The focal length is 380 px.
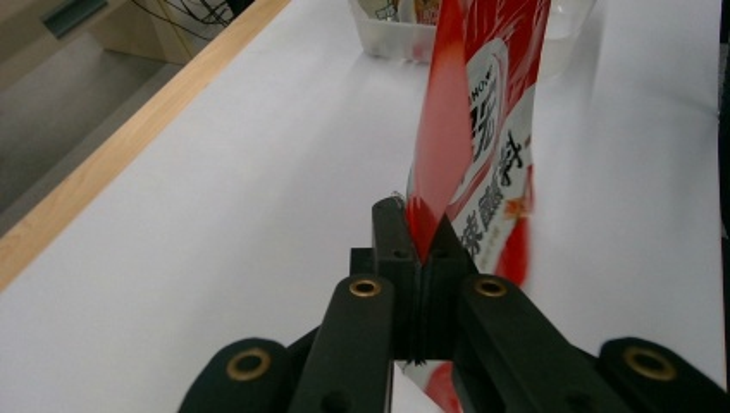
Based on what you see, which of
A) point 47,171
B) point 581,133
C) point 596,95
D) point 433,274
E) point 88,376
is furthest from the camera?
point 47,171

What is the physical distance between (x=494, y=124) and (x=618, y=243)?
0.605ft

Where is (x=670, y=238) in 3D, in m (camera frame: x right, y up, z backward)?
(0.211, -0.022, -0.256)

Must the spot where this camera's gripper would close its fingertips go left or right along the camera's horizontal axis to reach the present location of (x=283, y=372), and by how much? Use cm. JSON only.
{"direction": "left", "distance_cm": 2.2}

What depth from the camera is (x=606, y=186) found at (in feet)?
0.937

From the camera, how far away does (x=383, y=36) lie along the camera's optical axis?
39.3cm

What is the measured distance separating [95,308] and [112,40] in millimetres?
1832

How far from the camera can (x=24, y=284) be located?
0.313 meters

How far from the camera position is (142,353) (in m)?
0.265

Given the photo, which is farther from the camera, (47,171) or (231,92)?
(47,171)

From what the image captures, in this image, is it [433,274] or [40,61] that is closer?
[433,274]

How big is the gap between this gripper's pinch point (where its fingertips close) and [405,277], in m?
0.032

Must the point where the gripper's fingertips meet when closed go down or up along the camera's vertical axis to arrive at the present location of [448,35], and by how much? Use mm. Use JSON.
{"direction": "up", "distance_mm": 44}

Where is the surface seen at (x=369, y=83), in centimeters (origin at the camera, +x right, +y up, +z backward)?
(0.4, 13.1, -39.8)

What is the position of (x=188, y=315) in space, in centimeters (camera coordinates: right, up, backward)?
(-13.2, -8.1, -27.7)

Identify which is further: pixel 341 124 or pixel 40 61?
pixel 40 61

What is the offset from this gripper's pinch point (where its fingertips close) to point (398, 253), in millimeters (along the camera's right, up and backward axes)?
(-2, -4, 27)

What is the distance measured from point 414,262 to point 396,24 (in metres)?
0.349

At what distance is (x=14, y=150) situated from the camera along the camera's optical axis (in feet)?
4.610

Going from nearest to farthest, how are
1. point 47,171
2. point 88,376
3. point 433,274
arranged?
point 433,274
point 88,376
point 47,171

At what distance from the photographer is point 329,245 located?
293 millimetres

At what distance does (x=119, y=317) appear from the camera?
11.16 inches

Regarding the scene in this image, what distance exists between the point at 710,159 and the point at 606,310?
161 millimetres

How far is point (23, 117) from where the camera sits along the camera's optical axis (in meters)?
1.517

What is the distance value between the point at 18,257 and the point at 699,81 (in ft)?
2.135

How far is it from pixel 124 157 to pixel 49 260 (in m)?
0.137

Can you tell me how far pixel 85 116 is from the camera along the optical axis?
4.816 ft
